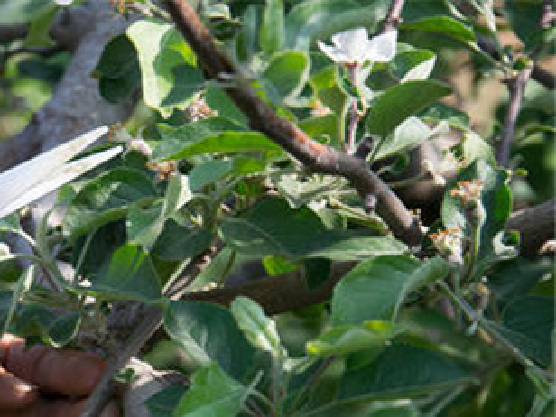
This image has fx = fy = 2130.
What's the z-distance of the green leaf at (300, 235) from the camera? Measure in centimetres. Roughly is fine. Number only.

66

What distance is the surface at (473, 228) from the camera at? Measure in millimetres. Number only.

642

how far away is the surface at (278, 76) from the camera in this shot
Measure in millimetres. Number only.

577

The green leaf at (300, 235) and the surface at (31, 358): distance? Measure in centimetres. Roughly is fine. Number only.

13

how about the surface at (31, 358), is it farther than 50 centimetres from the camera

Yes

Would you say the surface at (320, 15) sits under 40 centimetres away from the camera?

No

